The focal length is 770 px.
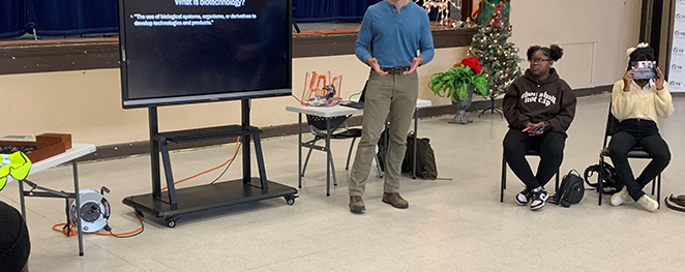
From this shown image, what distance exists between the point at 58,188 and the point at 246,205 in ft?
4.62

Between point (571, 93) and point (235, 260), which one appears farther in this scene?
point (571, 93)

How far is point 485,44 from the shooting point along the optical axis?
873 centimetres

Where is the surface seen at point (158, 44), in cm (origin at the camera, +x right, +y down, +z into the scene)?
(-106, -53, 445)

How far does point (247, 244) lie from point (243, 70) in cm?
118

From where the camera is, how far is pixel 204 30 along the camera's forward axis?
4.61 m

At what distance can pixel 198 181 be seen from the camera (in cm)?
566

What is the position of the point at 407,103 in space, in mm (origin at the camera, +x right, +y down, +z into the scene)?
(404, -201, 4852)

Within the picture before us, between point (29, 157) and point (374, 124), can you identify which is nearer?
point (29, 157)

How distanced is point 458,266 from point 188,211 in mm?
1635

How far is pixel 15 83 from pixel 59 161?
8.24 ft

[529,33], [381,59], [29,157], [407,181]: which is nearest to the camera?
[29,157]

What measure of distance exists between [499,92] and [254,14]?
14.9 feet

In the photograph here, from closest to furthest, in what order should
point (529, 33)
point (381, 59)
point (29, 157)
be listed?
point (29, 157) → point (381, 59) → point (529, 33)

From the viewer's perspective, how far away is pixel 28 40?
242 inches

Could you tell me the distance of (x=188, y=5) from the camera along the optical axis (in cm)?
452

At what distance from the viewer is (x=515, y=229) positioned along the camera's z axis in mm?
4541

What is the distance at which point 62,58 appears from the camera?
6.05m

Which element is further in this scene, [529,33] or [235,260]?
[529,33]

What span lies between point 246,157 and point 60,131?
187 centimetres

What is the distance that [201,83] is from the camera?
4669 mm

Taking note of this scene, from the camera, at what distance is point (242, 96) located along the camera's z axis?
483 centimetres

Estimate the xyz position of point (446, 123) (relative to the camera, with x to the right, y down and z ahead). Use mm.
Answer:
(1128, -135, 8425)
